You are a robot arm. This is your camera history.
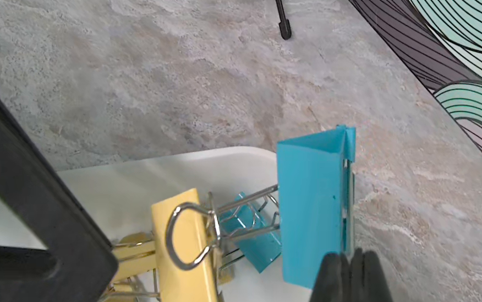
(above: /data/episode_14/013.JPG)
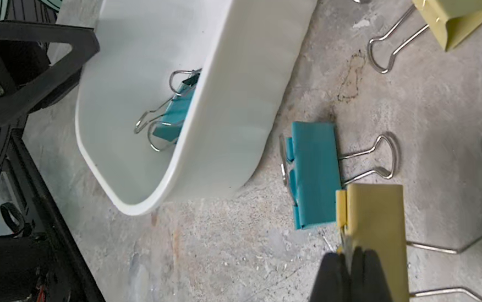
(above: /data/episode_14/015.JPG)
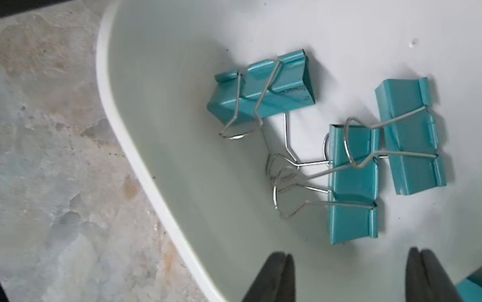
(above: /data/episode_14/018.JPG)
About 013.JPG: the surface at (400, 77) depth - 0.542 m
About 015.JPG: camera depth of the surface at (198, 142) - 0.200 m
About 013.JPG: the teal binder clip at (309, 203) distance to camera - 0.129 m
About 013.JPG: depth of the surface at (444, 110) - 0.527 m
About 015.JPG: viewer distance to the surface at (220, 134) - 0.209 m
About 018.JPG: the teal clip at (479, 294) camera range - 0.156 m
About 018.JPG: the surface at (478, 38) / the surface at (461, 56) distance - 0.012 m
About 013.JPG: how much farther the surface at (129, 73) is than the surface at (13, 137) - 0.294 m
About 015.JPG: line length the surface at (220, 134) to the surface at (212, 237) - 0.098 m
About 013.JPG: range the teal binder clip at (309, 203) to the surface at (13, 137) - 0.082 m
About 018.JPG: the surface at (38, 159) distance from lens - 0.276 m
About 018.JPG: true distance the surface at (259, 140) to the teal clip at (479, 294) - 0.129 m
